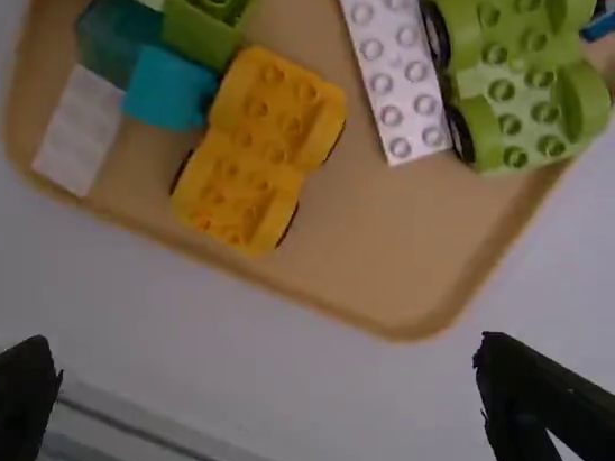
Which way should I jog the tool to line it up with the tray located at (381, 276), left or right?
right
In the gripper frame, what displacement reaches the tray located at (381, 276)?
2.6 in right; 3.0 in down; 5.3 in forward
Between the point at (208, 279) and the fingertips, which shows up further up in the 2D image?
The point at (208, 279)
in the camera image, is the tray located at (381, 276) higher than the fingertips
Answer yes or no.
Yes
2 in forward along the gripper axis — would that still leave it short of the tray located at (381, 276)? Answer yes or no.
Yes
